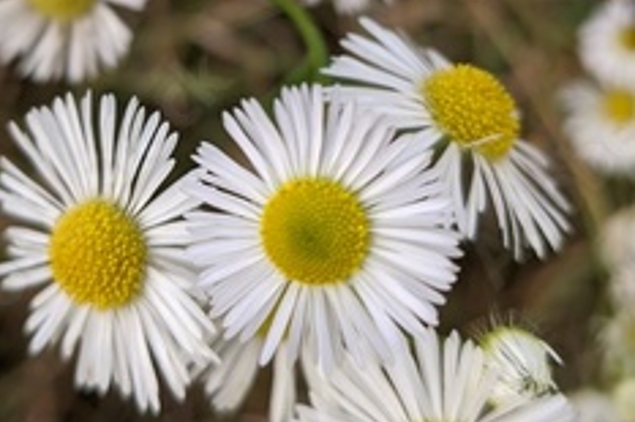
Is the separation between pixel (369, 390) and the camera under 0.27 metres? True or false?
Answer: True
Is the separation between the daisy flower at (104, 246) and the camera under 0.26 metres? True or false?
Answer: True
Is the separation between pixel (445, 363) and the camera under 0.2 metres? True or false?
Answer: True
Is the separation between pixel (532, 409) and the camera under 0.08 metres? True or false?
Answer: False
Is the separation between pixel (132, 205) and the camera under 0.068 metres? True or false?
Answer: False
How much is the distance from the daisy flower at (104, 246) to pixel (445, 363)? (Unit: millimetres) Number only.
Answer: 24
